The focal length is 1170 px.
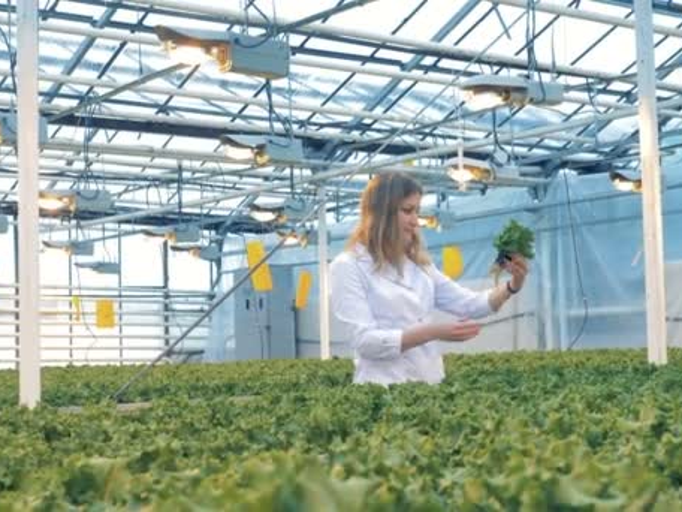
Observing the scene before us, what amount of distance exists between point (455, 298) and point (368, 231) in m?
0.54

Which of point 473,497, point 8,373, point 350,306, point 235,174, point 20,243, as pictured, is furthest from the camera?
point 235,174

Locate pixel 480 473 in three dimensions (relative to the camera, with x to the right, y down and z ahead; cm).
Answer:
(22, 34, 182)

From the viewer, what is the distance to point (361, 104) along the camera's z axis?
668 inches

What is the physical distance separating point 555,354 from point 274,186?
6.70 metres

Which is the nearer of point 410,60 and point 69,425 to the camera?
point 69,425

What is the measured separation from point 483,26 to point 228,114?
13.6 feet

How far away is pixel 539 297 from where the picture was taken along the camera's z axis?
19040 mm

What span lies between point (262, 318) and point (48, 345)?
5.66 m

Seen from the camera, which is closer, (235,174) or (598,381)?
(598,381)

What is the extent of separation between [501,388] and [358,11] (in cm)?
1012

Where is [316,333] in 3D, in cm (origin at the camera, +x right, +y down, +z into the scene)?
(-50, 158, 2402)

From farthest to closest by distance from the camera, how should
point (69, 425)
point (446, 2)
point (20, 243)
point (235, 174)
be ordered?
point (235, 174) → point (446, 2) → point (20, 243) → point (69, 425)

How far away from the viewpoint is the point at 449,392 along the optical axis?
369 cm

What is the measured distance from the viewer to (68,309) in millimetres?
26350

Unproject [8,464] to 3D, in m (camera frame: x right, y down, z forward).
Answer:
(-0.69, 0.43, 2.46)

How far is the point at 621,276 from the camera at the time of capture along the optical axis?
708 inches

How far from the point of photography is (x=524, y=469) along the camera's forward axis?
1.68 m

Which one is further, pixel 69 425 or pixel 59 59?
pixel 59 59

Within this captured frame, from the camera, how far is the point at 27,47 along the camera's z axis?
573 cm

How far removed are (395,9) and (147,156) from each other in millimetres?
5149

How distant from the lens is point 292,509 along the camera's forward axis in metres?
1.23

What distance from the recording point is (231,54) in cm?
616
